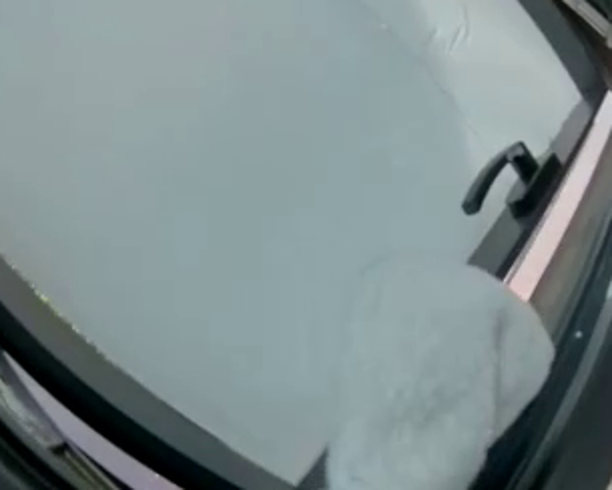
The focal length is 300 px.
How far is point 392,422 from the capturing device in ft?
0.220

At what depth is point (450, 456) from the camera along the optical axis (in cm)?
6.0

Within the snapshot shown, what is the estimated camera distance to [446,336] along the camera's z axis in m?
0.075

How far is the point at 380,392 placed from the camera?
0.235 feet

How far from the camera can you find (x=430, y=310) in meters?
0.079

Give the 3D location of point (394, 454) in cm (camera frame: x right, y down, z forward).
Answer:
(2.2, 5.3, 6.2)

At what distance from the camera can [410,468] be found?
59 millimetres

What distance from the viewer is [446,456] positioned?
60 mm

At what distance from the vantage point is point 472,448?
6.1 cm

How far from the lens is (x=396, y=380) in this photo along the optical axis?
7.2cm
